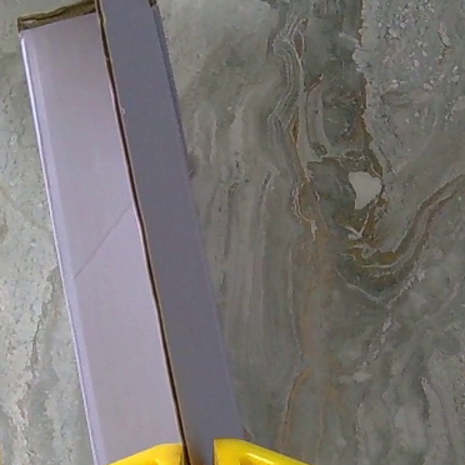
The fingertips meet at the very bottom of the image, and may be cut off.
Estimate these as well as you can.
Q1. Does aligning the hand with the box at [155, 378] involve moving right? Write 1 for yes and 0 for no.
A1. 0

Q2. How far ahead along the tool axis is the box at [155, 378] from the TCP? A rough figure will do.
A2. about 3 centimetres

